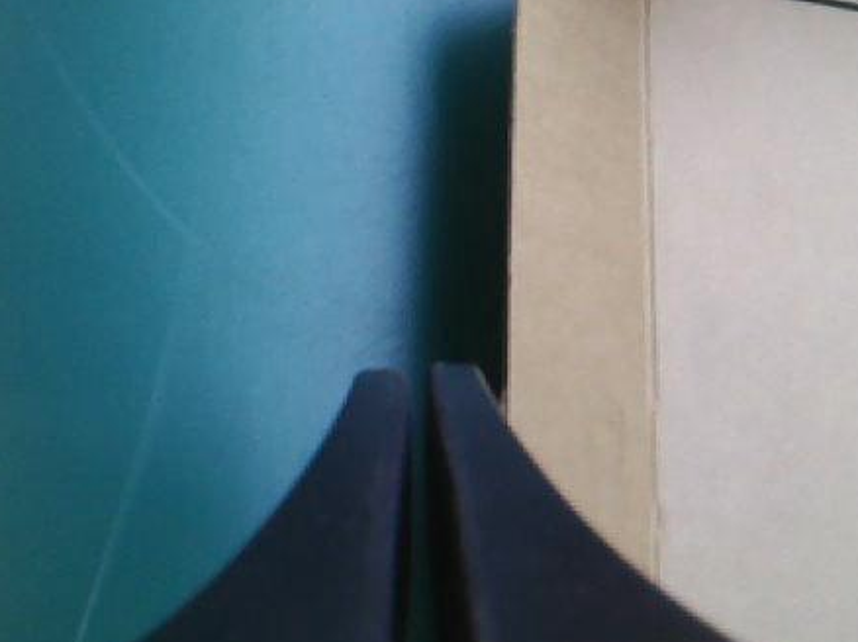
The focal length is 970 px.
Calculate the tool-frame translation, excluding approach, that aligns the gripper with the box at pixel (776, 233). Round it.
13 centimeters to the right, then 7 centimeters down
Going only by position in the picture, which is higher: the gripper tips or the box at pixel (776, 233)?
the box at pixel (776, 233)
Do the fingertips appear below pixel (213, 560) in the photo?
no
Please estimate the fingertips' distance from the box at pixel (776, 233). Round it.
27 centimeters
